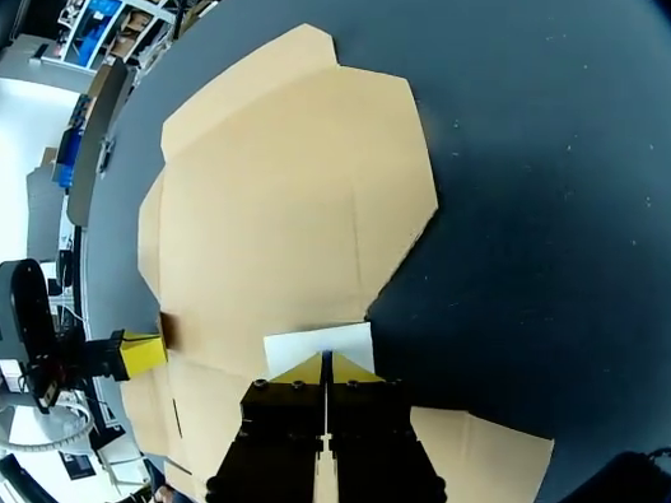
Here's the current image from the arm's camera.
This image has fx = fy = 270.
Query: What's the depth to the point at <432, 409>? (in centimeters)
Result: 9.2 cm or so.
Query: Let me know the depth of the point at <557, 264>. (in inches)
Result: Depth: 2.9 in.
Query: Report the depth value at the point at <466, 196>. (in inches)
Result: Estimated at 3.7 in.
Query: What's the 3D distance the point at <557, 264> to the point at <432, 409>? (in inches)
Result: About 3.0 in.
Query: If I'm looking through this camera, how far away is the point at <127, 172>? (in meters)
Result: 0.287 m from the camera.
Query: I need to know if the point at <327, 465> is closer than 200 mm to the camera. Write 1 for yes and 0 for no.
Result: 1
